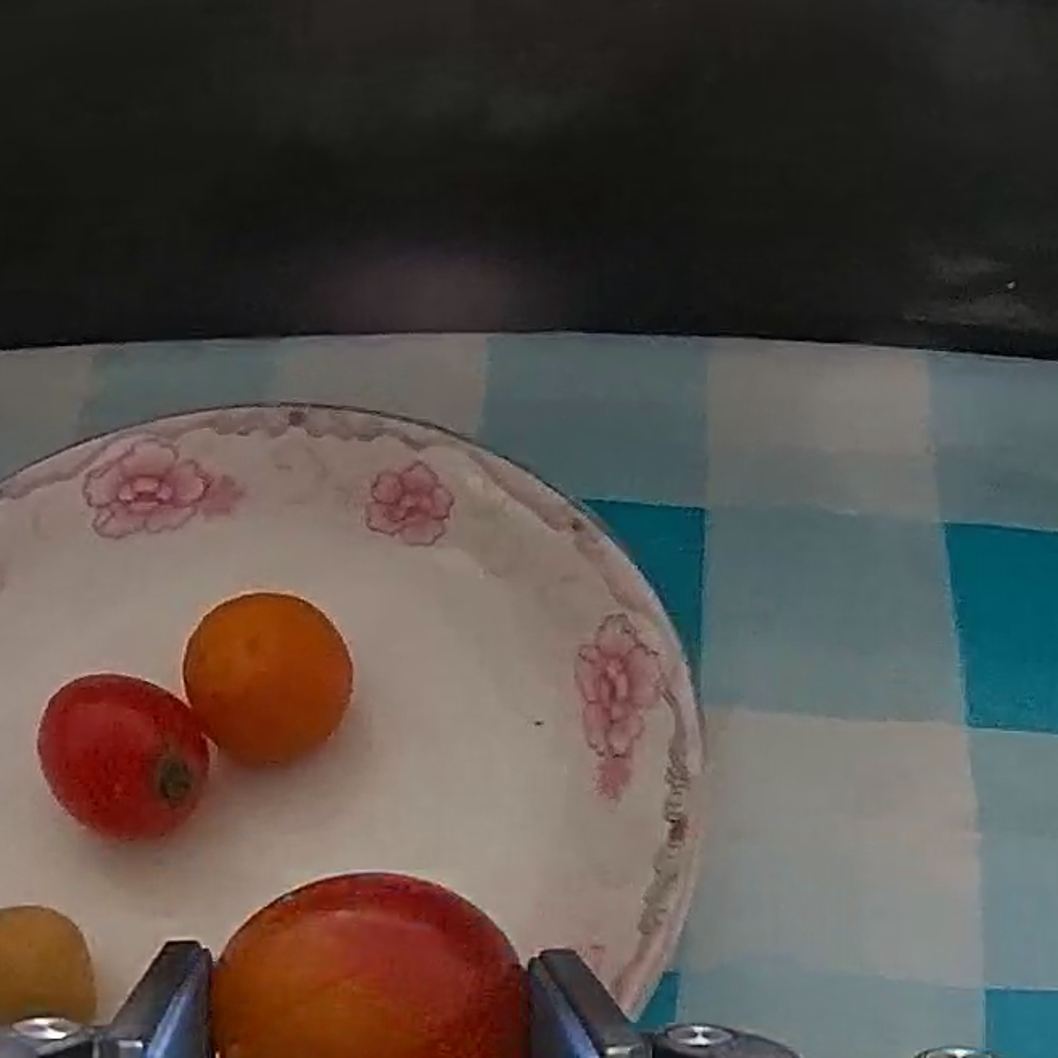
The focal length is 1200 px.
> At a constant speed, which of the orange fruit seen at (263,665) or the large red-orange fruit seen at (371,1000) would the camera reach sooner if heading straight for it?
The large red-orange fruit
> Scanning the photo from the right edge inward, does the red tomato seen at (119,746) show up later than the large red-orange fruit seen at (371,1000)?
Yes
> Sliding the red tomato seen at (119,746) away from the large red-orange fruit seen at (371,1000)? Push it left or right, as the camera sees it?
Left
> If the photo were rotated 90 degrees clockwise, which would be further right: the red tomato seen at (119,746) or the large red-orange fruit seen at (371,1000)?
The red tomato
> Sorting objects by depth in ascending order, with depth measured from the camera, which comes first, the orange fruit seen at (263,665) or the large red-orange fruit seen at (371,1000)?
The large red-orange fruit
